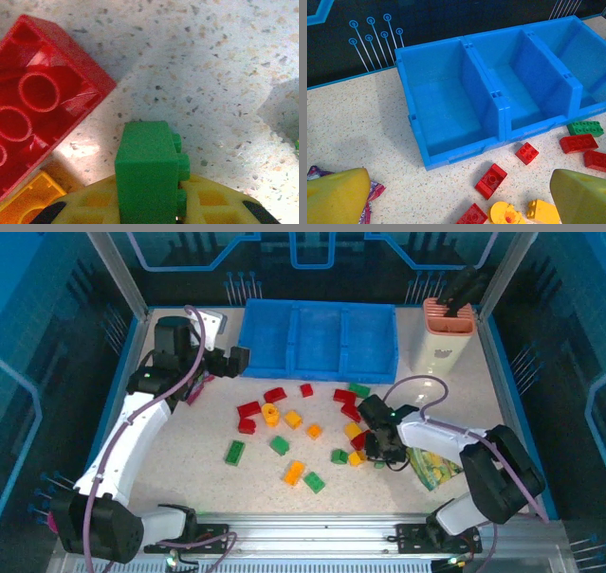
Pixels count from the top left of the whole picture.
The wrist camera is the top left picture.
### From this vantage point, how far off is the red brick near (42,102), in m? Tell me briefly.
Relative to the camera, the red brick near (42,102) sits at a depth of 0.059 m.

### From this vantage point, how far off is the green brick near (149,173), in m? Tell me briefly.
Relative to the camera, the green brick near (149,173) sits at a depth of 0.061 m.

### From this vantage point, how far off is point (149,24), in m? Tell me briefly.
Relative to the camera, point (149,24) sits at a depth of 0.070 m.

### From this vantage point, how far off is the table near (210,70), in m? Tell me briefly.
Relative to the camera, the table near (210,70) sits at a depth of 0.075 m.

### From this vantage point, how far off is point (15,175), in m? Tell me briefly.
Relative to the camera, point (15,175) sits at a depth of 0.072 m.

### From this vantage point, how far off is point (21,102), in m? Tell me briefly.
Relative to the camera, point (21,102) sits at a depth of 0.060 m.

